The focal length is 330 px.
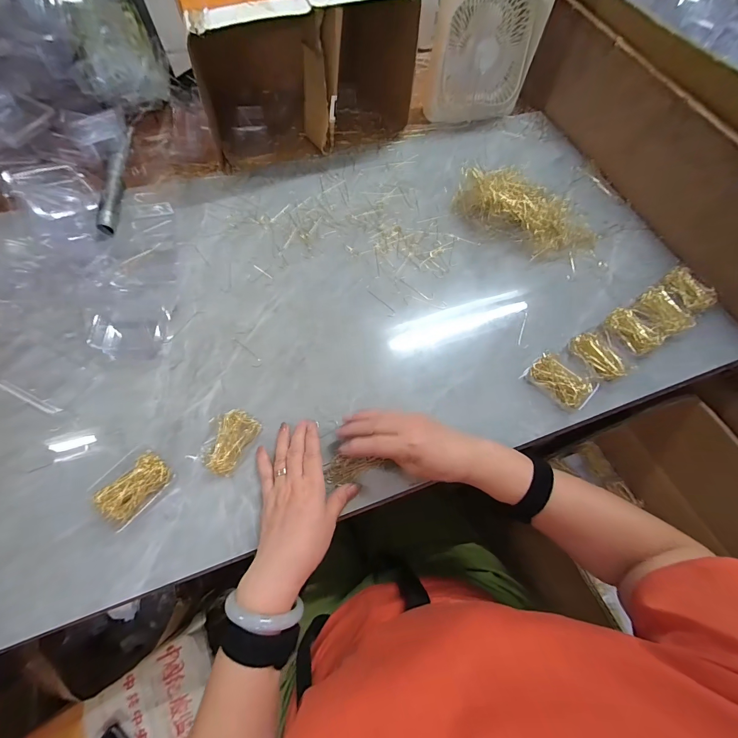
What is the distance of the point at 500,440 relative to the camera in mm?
411

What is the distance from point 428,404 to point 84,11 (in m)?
0.845

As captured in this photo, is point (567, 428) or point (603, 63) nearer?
point (567, 428)

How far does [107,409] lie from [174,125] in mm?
535

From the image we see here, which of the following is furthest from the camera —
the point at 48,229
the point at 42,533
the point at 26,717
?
the point at 26,717

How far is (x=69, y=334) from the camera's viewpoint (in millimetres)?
441

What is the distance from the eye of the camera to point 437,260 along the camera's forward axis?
52.8 centimetres

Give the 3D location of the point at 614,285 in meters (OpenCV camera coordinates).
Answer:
(0.396, -0.135, 0.536)

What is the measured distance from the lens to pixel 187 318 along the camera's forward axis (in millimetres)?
467

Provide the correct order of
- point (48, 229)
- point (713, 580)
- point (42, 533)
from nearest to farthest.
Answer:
point (713, 580) < point (42, 533) < point (48, 229)

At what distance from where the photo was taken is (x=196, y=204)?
55.6cm

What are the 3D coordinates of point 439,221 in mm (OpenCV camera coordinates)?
(119, -250, 563)

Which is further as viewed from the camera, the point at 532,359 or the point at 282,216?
the point at 282,216

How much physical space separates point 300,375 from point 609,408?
16.39 inches

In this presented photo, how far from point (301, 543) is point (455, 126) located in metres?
0.810

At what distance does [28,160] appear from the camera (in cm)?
51.8

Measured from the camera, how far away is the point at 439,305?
497 mm

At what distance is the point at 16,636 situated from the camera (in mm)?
313

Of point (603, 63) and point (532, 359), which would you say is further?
point (603, 63)

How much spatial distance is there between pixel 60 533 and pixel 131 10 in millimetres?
846

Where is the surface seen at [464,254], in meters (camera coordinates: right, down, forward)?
(0.154, -0.184, 0.534)

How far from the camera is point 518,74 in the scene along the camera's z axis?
669mm

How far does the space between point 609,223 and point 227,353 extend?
2.226ft
